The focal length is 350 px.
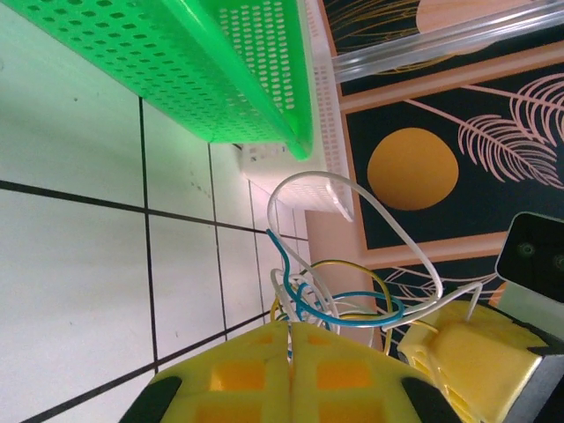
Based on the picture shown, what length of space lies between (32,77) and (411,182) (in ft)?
2.25

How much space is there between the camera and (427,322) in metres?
0.15

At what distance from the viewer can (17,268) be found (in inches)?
5.85

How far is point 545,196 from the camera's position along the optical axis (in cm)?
65.1

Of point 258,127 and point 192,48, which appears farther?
point 258,127

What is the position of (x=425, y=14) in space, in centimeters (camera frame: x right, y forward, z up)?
(27.9, 66.5, 38.3)

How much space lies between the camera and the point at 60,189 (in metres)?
0.17

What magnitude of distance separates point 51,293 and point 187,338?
4.65 inches

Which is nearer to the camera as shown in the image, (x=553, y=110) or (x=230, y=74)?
(x=230, y=74)

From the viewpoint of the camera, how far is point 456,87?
2.369 ft

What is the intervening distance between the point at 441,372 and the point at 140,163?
8.38 inches

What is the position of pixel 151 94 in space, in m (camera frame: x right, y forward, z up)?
(-0.088, 0.235, 0.080)

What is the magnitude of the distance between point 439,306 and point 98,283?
6.85 inches

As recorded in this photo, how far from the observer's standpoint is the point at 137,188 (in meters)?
0.23

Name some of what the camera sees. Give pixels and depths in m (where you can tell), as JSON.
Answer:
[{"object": "green basket", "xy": [220, 62], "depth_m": 0.158}, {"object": "cables", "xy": [339, 304]}]

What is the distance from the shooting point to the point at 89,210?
0.19 m

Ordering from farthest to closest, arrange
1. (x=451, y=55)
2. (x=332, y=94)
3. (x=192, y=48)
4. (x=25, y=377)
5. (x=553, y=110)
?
1. (x=451, y=55)
2. (x=553, y=110)
3. (x=332, y=94)
4. (x=192, y=48)
5. (x=25, y=377)

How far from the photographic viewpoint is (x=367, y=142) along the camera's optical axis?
0.77m
